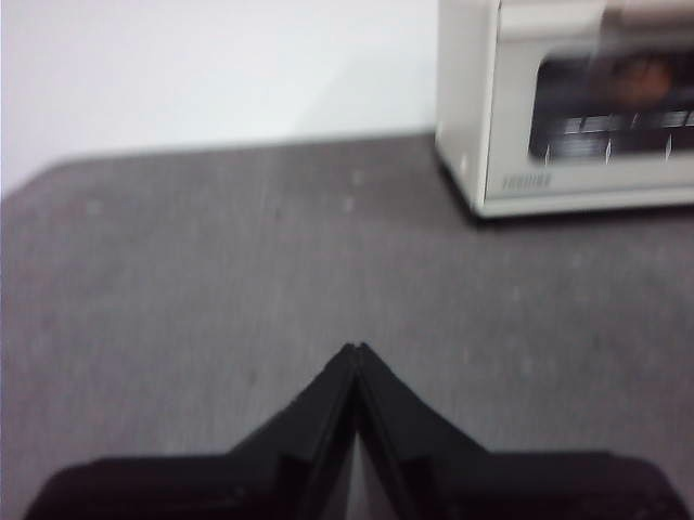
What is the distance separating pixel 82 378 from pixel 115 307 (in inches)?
3.13

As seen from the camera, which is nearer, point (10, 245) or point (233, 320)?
point (233, 320)

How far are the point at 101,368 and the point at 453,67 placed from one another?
403 mm

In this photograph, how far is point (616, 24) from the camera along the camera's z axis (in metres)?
0.351

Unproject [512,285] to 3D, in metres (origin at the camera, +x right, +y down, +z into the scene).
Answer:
(0.121, 0.019, 0.378)

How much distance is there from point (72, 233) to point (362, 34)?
45.1 centimetres

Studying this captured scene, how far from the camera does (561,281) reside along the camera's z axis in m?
0.378

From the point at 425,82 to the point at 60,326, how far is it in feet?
1.876

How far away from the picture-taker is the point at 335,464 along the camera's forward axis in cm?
9.3

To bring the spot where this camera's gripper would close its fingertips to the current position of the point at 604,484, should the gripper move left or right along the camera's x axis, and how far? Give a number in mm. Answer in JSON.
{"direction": "right", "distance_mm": 25}

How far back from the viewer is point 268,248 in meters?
0.453

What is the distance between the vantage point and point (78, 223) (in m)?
0.525

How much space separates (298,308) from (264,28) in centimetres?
47.2

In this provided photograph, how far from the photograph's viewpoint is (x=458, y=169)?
485 mm

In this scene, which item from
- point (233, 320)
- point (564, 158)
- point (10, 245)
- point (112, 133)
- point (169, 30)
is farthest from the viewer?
point (112, 133)

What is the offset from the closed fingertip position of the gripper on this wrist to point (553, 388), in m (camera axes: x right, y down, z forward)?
(0.114, 0.044, 0.163)

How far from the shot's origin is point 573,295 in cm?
36.2

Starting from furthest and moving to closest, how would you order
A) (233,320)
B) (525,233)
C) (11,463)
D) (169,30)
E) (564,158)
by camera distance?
(169,30) > (525,233) > (564,158) > (233,320) > (11,463)

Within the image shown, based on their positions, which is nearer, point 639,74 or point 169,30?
point 639,74

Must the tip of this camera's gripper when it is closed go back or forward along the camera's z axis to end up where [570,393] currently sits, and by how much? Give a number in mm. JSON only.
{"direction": "forward", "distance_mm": 158}

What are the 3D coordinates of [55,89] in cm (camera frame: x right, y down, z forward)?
(-41.8, -24.0, 69.1)

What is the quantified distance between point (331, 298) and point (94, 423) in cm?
17.3

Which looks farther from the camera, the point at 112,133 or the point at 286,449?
the point at 112,133

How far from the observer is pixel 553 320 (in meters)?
0.339

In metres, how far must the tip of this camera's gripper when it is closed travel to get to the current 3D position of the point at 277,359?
0.208

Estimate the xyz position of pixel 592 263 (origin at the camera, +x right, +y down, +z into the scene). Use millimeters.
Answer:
(191, 2, 397)

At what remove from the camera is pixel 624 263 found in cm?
39.4
